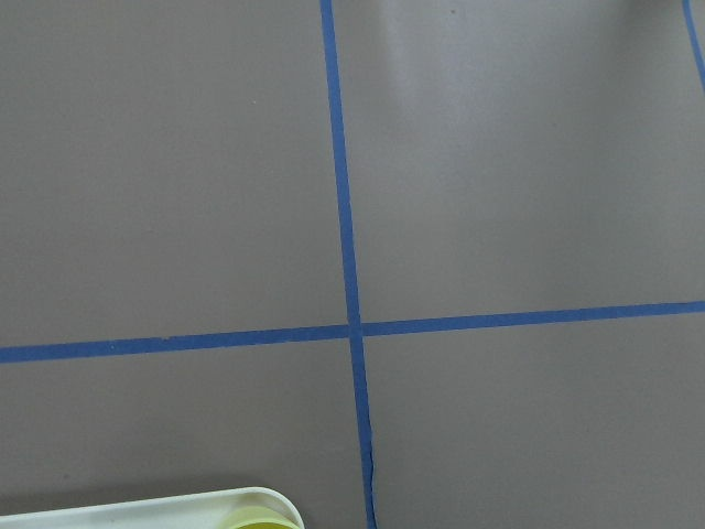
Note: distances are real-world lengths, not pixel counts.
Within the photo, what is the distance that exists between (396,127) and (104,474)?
0.33 metres

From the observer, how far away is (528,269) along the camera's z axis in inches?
16.82

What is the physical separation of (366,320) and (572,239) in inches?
7.86

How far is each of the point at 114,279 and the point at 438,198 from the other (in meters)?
0.25

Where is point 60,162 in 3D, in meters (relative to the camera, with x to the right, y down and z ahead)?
(-0.206, -0.074, 0.360)

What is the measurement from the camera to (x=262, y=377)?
0.36 m

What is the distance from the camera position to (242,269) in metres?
0.37

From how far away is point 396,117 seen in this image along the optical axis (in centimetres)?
43.0

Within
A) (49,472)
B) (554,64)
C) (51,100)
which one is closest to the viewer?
(49,472)

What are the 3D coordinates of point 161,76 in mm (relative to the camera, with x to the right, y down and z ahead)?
(-146, -146, 391)

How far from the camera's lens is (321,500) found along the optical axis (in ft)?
1.15

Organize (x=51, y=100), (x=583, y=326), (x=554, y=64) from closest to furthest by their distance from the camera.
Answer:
(x=51, y=100) → (x=583, y=326) → (x=554, y=64)

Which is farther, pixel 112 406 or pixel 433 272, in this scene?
pixel 433 272

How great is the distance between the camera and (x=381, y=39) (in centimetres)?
44.4

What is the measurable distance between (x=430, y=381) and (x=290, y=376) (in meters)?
0.10

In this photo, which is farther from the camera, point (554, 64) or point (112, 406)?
point (554, 64)

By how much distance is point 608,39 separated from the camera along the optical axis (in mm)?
506

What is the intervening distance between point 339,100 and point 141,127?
0.15 m

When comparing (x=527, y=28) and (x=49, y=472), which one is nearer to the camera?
(x=49, y=472)

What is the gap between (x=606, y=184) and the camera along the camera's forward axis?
0.47 m

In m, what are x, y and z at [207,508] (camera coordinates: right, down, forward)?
(-0.094, 0.156, 0.330)

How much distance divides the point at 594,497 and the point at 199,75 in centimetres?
44.8

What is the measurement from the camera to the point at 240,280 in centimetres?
37.1
